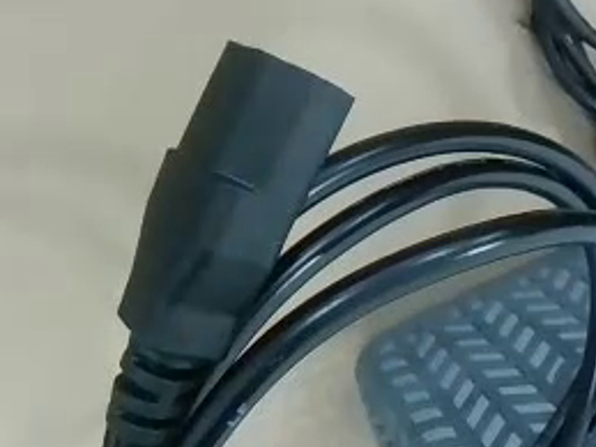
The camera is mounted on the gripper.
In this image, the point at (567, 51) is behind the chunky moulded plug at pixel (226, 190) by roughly 0.15 m.
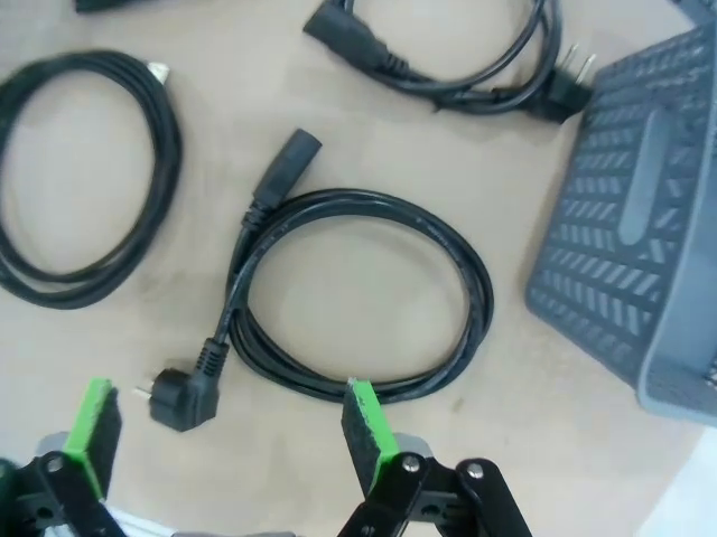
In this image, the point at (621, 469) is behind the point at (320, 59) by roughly 0.03 m.
